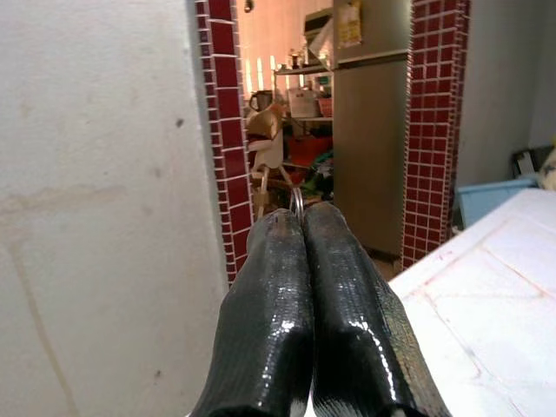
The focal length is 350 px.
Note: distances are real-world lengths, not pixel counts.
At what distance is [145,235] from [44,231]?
141 mm

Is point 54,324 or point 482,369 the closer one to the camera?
point 482,369

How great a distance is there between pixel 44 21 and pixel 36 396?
0.517 meters

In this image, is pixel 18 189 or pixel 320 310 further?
pixel 18 189

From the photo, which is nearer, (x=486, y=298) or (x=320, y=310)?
(x=320, y=310)

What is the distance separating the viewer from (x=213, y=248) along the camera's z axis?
663 millimetres

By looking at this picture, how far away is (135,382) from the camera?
0.607 metres

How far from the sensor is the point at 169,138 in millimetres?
575

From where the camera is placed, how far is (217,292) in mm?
686

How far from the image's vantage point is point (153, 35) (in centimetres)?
53.3

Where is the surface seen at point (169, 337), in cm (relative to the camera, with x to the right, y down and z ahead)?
(-19.8, 23.7, 63.5)

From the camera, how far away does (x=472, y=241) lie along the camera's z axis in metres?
0.484

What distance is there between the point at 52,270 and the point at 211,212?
10.26 inches

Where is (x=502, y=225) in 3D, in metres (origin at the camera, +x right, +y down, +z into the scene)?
(0.338, 0.028, 0.531)

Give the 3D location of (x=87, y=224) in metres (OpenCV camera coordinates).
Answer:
(-0.282, 0.026, 0.513)

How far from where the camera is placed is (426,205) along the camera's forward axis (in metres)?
1.311

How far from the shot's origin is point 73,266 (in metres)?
0.510

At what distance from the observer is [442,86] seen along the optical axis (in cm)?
115.8

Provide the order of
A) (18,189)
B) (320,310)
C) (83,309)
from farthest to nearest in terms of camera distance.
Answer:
(83,309) > (18,189) > (320,310)

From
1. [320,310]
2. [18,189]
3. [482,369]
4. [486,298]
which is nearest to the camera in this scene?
[320,310]

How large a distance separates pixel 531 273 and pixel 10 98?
2.151ft

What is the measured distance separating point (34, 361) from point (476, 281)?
1.953 ft

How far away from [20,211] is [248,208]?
35.1cm
